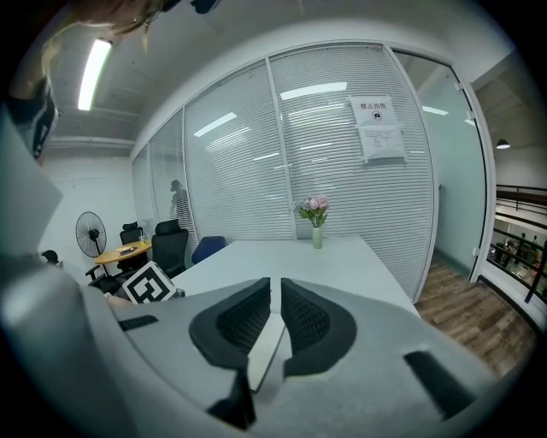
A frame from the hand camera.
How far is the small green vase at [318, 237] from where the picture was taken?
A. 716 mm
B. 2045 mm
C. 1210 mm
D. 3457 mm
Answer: A
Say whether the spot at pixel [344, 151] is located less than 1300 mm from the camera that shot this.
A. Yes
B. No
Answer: A
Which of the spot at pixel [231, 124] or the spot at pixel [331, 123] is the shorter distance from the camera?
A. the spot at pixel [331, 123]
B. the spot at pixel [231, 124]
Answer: A
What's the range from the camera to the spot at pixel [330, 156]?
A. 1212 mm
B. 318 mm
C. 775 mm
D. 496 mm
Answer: C
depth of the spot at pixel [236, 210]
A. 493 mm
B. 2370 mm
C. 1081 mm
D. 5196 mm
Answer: C
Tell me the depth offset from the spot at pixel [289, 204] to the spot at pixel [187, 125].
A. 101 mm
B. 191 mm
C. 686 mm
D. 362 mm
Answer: B
